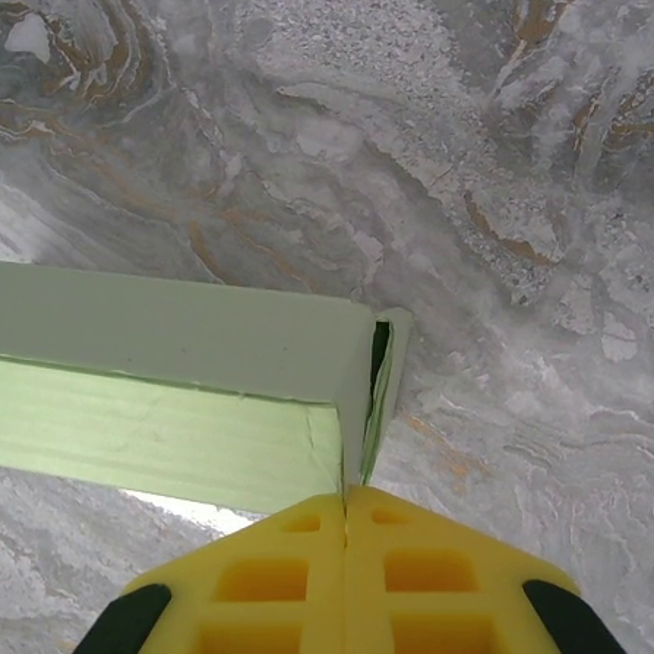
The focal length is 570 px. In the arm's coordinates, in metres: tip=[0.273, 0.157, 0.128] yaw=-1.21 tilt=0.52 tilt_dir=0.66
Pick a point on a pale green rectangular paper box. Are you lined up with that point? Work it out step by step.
Pale green rectangular paper box: pixel (246, 398)
Going straight down, the gripper lands at: (396, 417)
Offset right in the picture ≈ -0.012 m
Offset up in the picture ≈ 0.020 m
Picture right, in the arm's axes = (cos(yaw), sin(yaw)) = (cos(-1.21), sin(-1.21)) = (0.353, -0.936)
Picture up, in the arm's axes = (-sin(yaw), cos(yaw)) = (0.936, 0.353)
Move = offset right · picture right + offset up · picture up = -0.012 · (0.353, -0.936) + 0.020 · (0.936, 0.353) = (0.014, 0.018) m
New position = tip + move = (0.273, 0.157) + (0.014, 0.018) = (0.287, 0.175) m
Length of the move = √(0.014² + 0.018²) = 0.023 m
Lined up (within 0.02 m)? 0.023 ≥ 0.02, so no
